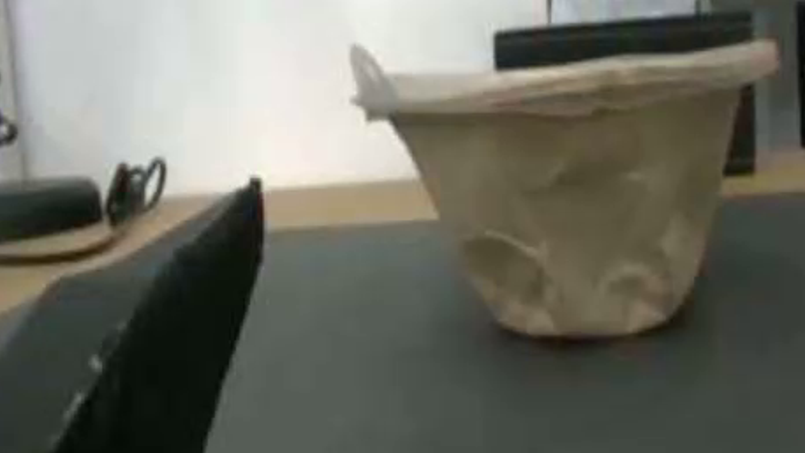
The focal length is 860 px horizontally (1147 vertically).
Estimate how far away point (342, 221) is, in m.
0.60
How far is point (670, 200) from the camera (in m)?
0.27
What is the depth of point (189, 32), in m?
0.84
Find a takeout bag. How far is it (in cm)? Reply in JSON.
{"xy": [568, 175], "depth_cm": 25.1}
